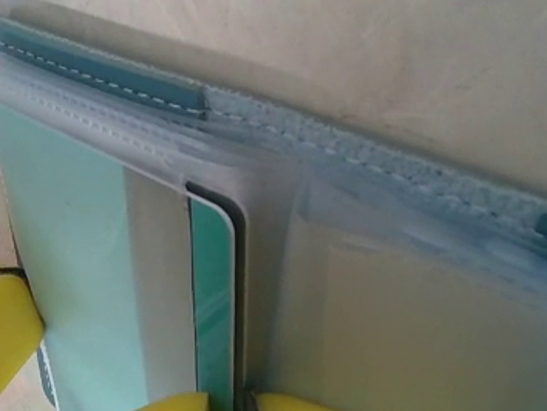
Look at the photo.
Operator: In this image, is the spot at (272, 354) over 22 cm away from the camera?
Robot: No
Operator: From where this photo was taken, how far away is the spot at (84, 195)? Use a full sentence.
Robot: In camera coordinates, the spot at (84, 195) has a depth of 9.6 cm.
Operator: Say which is more distant from the camera: the spot at (385, 79) or the spot at (64, 302). Use a full sentence.
Robot: Seen from the camera, of the spot at (385, 79) and the spot at (64, 302) the further one is the spot at (64, 302).
Operator: Distance from camera to the spot at (305, 317): does it exceed 5.3 cm?
Robot: Yes
Operator: Which is the far one, the spot at (159, 391) or the spot at (292, 229)? Use a full sentence.
Robot: Between the spot at (159, 391) and the spot at (292, 229), the object deeper in the scene is the spot at (159, 391).
Operator: What's the spatial distance between the spot at (159, 391) and the spot at (292, 229)? Use a full sentence.
Robot: The distance of the spot at (159, 391) from the spot at (292, 229) is about 4.6 cm.
